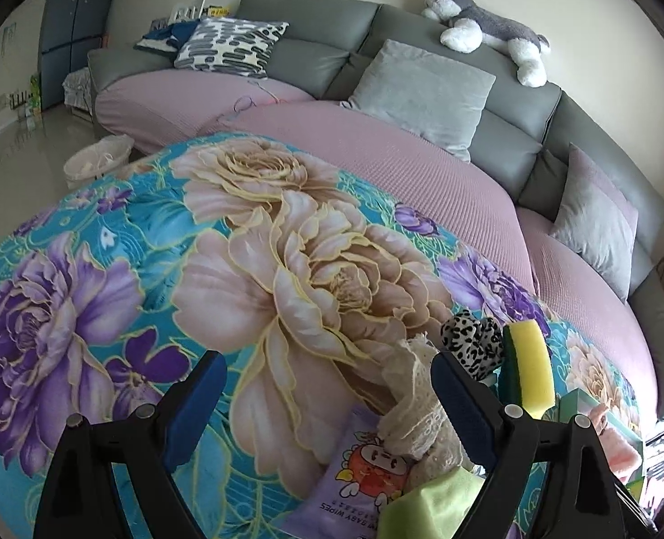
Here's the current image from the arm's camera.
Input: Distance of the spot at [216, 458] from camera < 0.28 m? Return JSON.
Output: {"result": true}
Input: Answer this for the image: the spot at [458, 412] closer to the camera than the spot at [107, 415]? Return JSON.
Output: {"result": true}
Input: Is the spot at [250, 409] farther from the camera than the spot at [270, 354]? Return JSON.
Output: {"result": false}
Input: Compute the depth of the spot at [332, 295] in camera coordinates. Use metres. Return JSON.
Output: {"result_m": 0.233}
